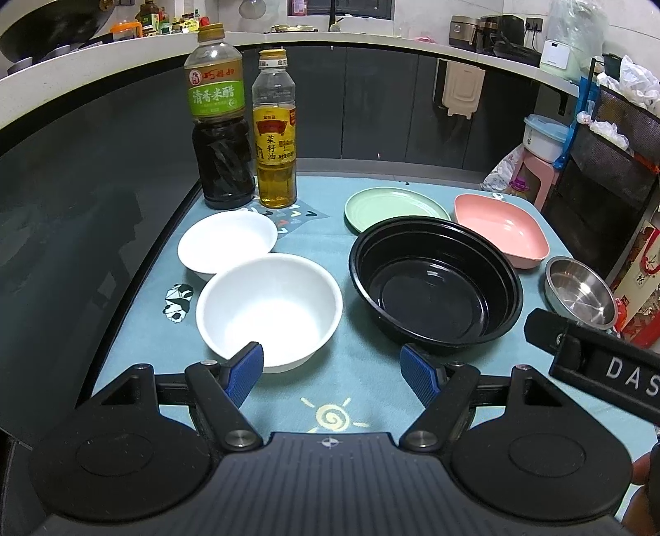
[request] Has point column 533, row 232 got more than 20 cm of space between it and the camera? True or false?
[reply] true
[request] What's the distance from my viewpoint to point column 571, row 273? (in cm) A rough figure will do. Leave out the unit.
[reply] 33
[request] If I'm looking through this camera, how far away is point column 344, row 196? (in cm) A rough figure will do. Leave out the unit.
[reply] 45
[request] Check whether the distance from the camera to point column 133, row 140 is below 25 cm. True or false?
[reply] false
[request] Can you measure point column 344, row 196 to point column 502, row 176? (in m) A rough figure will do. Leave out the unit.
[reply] 1.12
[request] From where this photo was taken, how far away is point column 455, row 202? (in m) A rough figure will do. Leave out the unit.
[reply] 0.39
